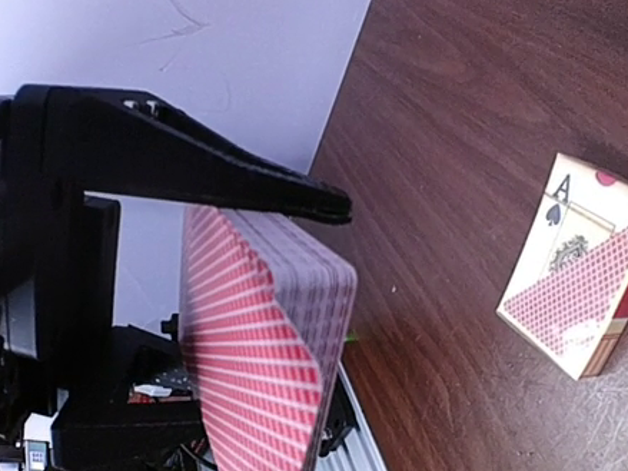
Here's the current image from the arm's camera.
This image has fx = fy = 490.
Depth-wise, which is further back, point (142, 268) or point (299, 85)? Point (142, 268).
Point (188, 35) — depth? A rough figure will do. Write numbers in words. Forty-six centimetres.
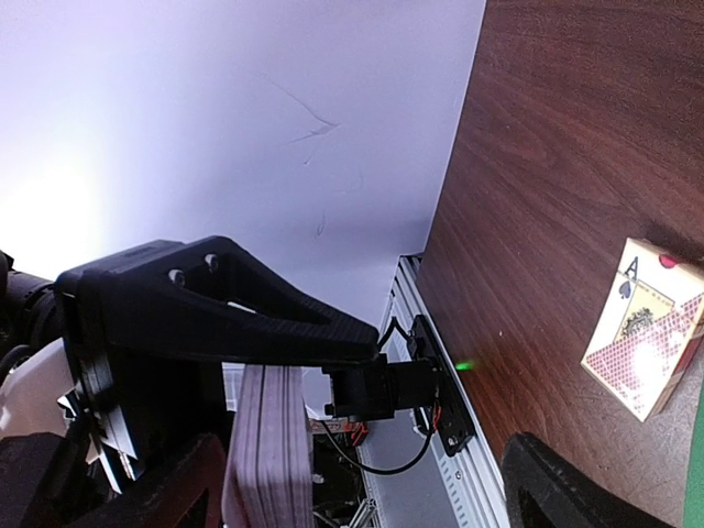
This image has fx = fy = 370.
Depth-wise, which is further back, point (241, 460) or point (133, 294)? Point (133, 294).
Point (432, 396) — depth? A rough figure will do. Write numbers in words. Forty-four centimetres.
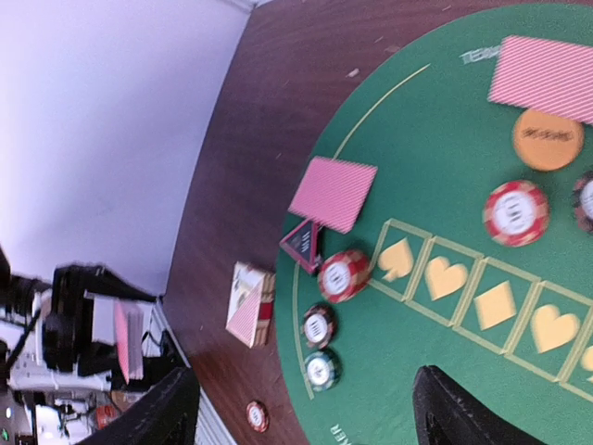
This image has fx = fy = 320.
Depth-wise, which is further back, point (233, 260) or point (418, 132)? Point (233, 260).
Point (364, 193) — depth? A rough figure will do. Write numbers in words. Twenty-eight centimetres.
